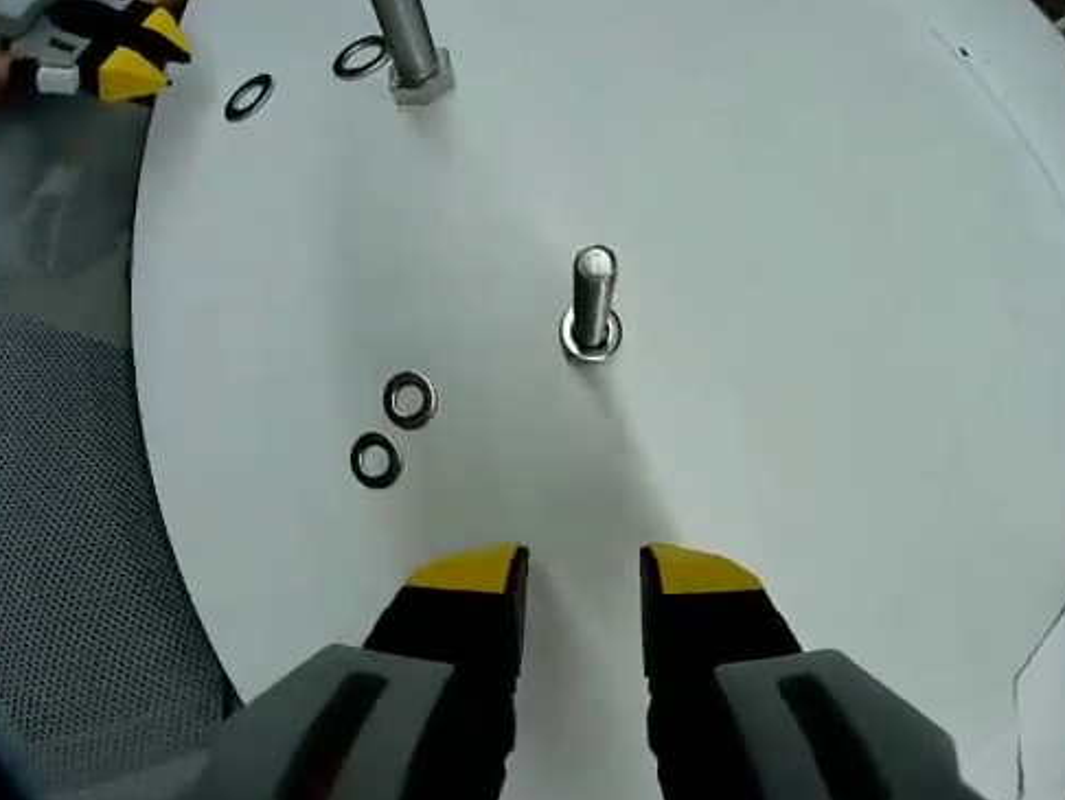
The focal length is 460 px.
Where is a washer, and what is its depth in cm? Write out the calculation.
Location: (410, 380)
Opposite edges: (410, 371), (410, 428)
Apparent size = 428 - 371 = 57 px
Actual size: about 1.9 cm
Distance = focal length * actual size / apparent size = 460 * 1.9 / 57 = 15.3 cm
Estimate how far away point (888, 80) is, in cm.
18.9
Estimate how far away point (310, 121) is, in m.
0.188
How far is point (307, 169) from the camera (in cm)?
17.9
